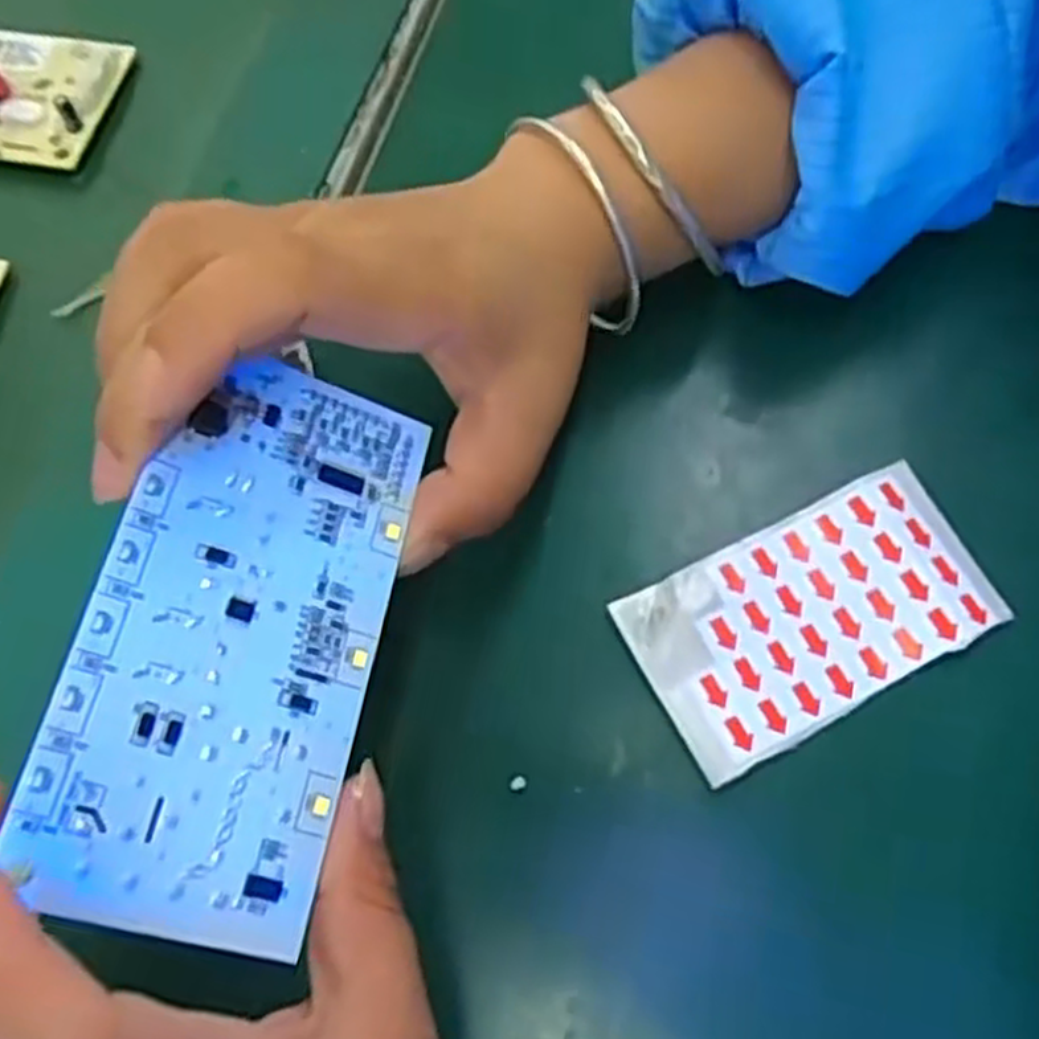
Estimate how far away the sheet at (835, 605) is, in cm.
26.6
